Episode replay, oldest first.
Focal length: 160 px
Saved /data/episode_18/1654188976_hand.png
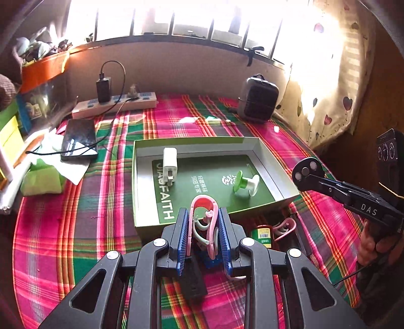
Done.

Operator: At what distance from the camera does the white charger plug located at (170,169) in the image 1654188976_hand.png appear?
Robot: Roughly 0.211 m.
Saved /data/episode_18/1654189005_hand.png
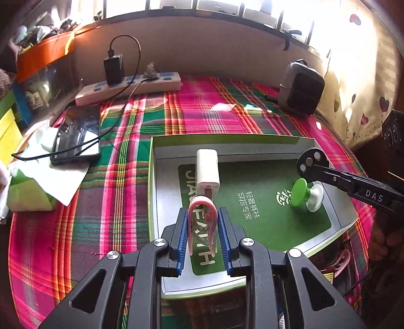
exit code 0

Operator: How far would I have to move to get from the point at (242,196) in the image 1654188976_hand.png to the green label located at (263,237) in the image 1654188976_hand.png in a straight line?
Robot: About 0.083 m apart.
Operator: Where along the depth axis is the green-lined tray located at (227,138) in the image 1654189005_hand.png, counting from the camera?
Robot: Looks like 0.174 m.
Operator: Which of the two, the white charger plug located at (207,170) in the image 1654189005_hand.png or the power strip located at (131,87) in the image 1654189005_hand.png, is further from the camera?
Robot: The power strip is further away.
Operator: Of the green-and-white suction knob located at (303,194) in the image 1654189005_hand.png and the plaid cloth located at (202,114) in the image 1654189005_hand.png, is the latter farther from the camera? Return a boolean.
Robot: True
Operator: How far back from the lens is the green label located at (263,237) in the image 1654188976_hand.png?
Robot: The camera is 0.161 m from the green label located at (263,237) in the image 1654188976_hand.png.
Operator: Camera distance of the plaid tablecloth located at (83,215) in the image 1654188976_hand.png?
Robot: That's 0.163 m.
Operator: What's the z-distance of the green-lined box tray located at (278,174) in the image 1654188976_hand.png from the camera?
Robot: The depth is 0.261 m.
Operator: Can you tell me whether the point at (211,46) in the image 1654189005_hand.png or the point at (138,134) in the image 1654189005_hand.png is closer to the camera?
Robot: The point at (138,134) in the image 1654189005_hand.png is closer.
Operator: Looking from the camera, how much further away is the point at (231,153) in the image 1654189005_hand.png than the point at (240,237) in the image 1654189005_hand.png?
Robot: 0.107 m, approximately.
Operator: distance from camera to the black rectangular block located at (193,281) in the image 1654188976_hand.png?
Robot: I'd say 0.127 m.
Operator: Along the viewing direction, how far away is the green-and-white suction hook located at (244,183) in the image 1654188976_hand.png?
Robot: That's 0.230 m.
